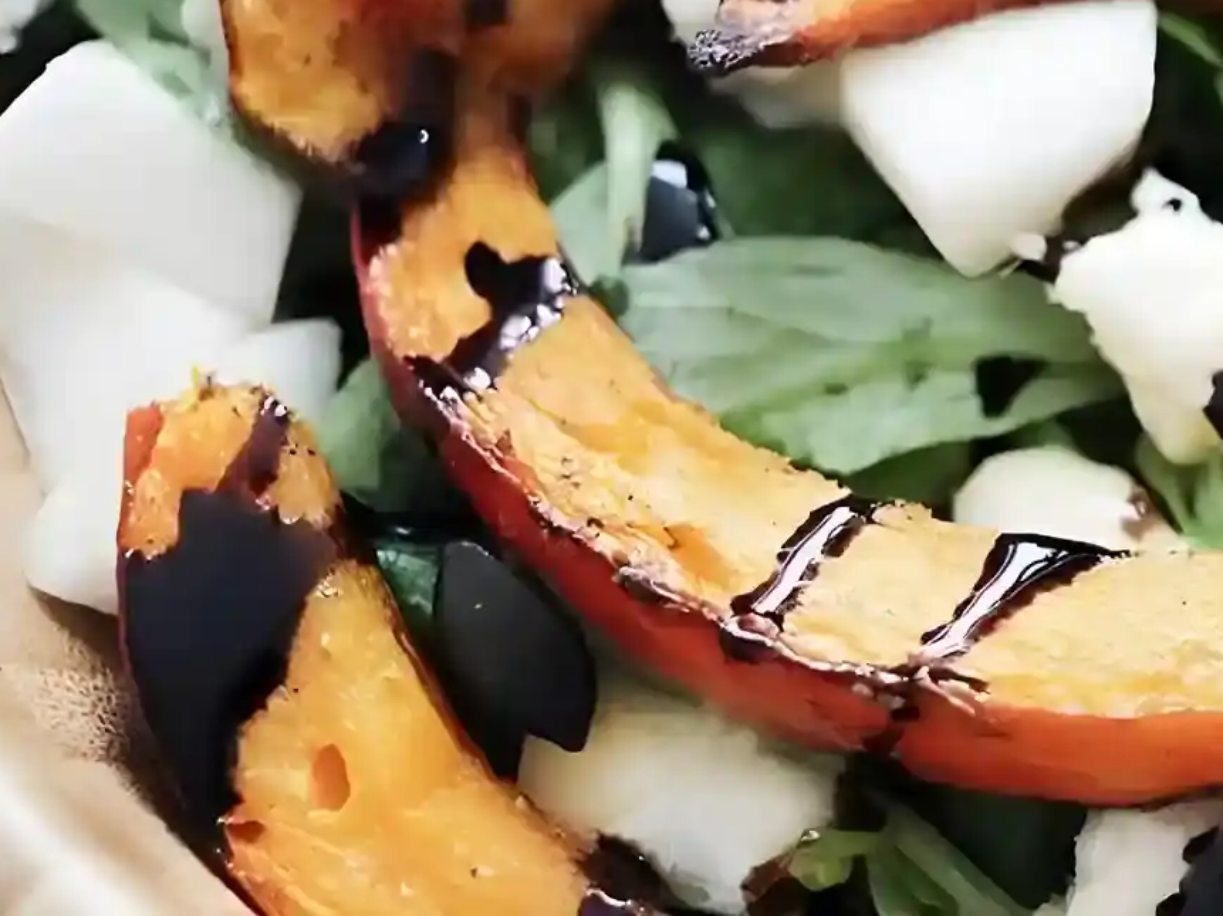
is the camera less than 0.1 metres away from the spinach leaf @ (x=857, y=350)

No.

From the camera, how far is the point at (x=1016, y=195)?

Approximately 0.24 metres.

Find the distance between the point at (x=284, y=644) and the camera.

Approximately 0.23 metres.

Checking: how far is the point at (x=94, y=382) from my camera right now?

Approximately 0.25 metres.

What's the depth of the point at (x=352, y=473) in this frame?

Approximately 0.24 metres.

